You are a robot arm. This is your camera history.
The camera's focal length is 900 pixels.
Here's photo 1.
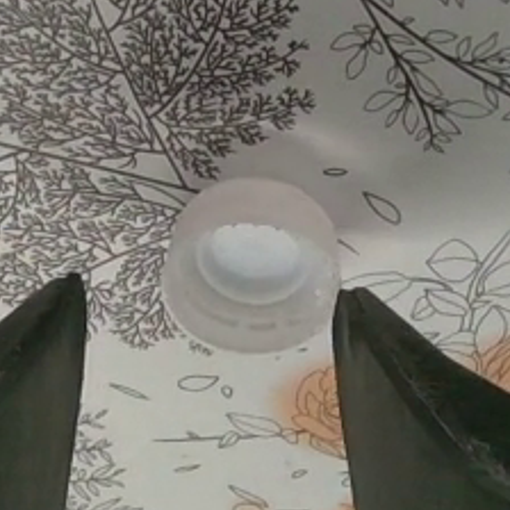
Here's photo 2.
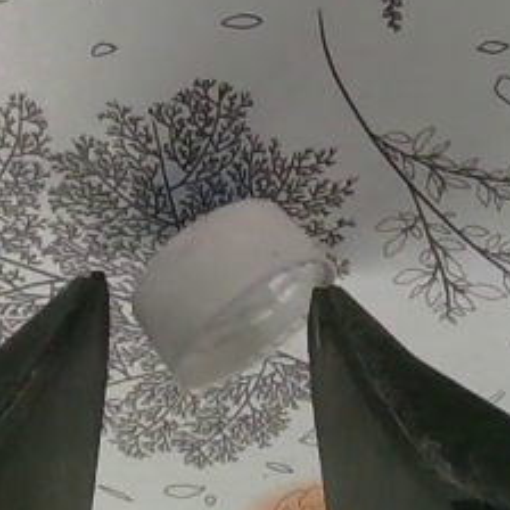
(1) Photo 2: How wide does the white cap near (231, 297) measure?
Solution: 3 cm
